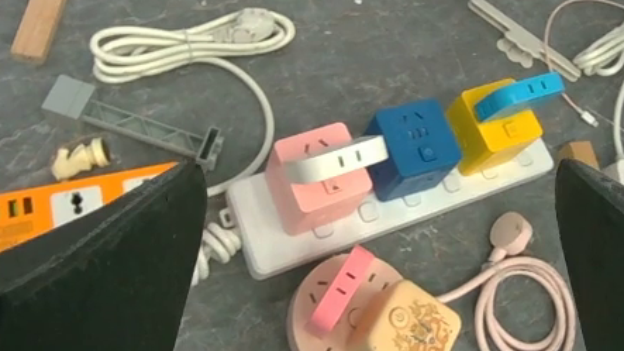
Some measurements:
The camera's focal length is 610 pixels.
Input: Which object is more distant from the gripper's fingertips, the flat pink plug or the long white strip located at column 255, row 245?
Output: The long white strip.
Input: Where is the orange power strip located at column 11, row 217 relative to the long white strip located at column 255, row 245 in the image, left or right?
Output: Left.
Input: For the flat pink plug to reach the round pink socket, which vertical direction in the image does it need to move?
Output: Down.
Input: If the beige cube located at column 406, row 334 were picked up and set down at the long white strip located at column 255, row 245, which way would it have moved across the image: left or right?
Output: Left.
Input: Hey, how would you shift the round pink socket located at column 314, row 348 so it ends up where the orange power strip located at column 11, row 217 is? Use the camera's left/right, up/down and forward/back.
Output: Left by 21.1 cm; up by 10.1 cm; back by 2.4 cm.
